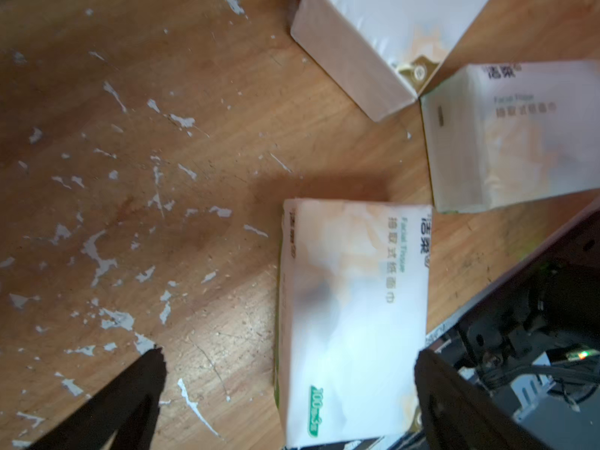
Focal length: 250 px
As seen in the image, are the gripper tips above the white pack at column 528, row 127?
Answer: no
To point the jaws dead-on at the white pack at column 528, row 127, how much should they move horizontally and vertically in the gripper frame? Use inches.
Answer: 6.5 in to the right, 2.5 in up
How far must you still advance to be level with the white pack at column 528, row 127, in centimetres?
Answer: 11.7 cm
